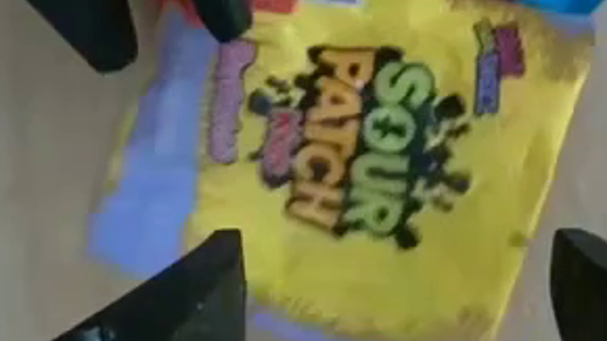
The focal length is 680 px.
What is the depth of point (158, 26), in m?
0.140
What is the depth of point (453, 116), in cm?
12.2
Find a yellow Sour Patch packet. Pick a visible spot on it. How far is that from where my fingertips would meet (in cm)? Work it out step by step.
Where the fingertips would meet: at (417, 266), depth ≈ 10.9 cm
Yellow Sour Patch packet: at (394, 91), depth ≈ 12.4 cm
Ahead = object depth - fingertip depth = 12.4 - 10.9 = 1.5 cm
Right of the fingertips ≈ -0.3 cm
Down from the fingertips ≈ -2.9 cm
Total distance = √(ahead² + right² + down²) = √(1.5² + (-0.3)² + (-2.9)²) = 3.3 cm
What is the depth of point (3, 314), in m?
0.139
